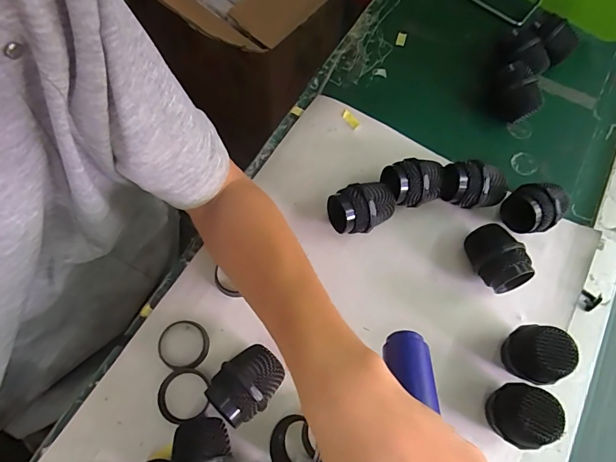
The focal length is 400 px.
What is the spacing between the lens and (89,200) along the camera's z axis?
31.0 cm

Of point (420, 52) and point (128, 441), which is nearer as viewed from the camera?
point (128, 441)

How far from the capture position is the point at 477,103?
0.479 metres

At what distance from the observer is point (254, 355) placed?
0.339 m

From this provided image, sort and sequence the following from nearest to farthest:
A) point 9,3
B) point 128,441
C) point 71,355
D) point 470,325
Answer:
point 9,3
point 128,441
point 470,325
point 71,355

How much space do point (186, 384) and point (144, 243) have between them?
198 millimetres

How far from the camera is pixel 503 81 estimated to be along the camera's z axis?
45.3 cm

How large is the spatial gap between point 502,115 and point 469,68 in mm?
69

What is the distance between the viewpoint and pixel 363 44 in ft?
1.717

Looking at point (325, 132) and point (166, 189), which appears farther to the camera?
point (325, 132)

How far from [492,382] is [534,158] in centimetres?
25.7

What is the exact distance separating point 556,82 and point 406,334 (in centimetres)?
41.4

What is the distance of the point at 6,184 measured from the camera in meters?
0.274

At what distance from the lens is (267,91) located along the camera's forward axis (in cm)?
93.1

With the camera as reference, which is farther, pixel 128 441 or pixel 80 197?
pixel 128 441

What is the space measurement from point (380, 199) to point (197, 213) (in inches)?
6.72

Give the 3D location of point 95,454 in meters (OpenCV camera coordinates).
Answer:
(-0.175, 0.183, 0.333)

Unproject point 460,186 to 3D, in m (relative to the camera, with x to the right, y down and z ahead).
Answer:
(0.152, -0.045, 0.403)

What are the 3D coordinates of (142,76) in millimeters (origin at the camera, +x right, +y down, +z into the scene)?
(-111, -104, 272)

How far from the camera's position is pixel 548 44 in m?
0.478

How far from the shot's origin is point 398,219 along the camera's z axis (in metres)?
0.423

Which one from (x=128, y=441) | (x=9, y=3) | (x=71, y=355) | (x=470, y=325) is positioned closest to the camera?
(x=9, y=3)

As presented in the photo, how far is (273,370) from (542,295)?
0.891 ft
